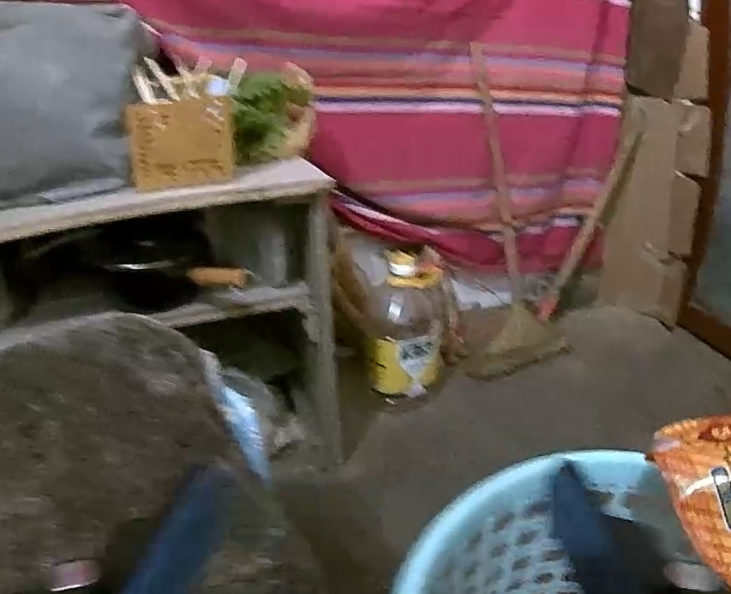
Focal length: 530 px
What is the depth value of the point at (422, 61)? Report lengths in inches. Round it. Roughly 46 in.
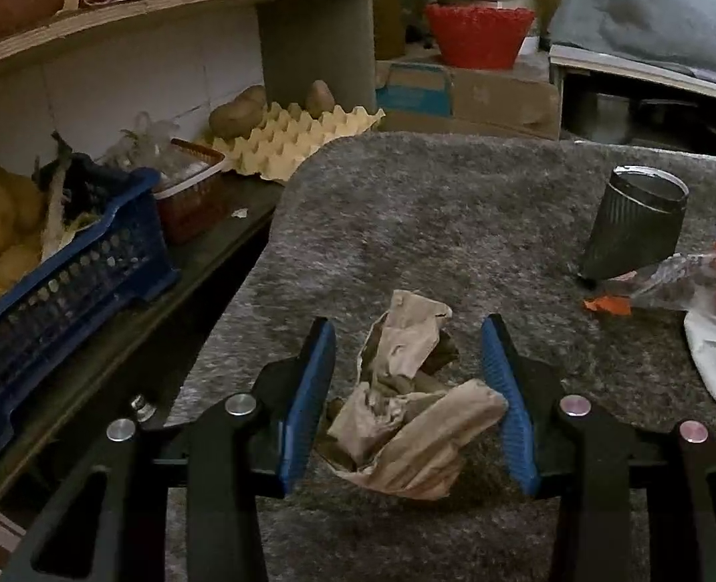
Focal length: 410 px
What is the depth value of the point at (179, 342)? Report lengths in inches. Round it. Roughly 17 in.
